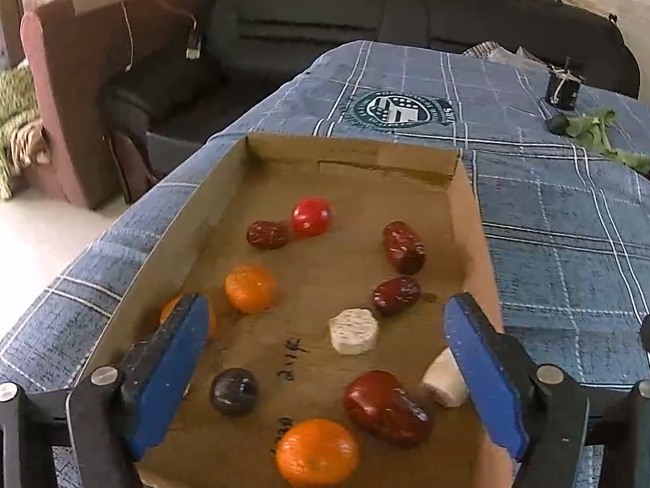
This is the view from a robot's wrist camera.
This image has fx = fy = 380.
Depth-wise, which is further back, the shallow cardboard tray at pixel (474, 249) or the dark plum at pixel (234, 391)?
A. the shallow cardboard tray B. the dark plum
A. the shallow cardboard tray
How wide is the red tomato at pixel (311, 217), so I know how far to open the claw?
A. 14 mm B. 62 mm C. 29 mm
C. 29 mm
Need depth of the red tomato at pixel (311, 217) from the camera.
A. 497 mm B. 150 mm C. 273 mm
C. 273 mm
